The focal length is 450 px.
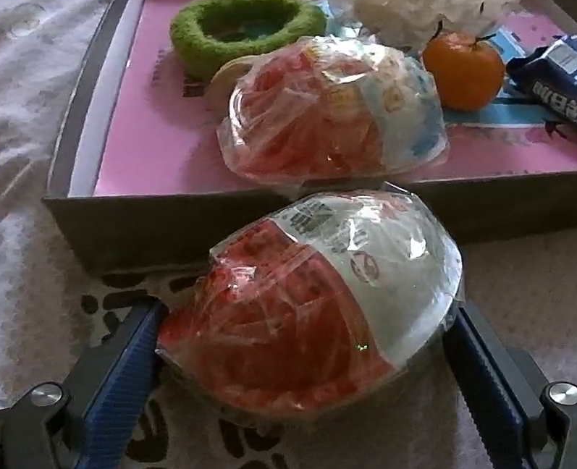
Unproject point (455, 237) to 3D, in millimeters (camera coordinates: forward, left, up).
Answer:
(142, -55, -2)

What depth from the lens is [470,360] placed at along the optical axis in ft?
0.299

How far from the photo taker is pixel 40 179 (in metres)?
0.157

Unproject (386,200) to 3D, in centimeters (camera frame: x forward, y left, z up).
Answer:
(10.2, -2.3, 0.8)

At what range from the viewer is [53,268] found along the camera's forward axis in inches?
5.37

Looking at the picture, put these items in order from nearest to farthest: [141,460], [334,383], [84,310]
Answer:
[334,383] < [141,460] < [84,310]

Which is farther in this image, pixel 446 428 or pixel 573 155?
pixel 573 155

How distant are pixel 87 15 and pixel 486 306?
255 mm

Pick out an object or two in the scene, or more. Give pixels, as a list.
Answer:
- green ring (246, 30)

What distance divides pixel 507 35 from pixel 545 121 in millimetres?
88

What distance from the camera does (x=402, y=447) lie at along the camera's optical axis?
108 millimetres

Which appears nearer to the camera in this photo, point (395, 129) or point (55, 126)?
point (395, 129)

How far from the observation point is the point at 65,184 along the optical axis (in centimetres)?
12.4

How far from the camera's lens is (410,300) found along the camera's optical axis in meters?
0.086

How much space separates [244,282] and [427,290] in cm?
3.7

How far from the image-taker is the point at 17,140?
0.546ft

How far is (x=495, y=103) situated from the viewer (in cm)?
19.3

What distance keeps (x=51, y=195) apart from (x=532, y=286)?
0.154 m
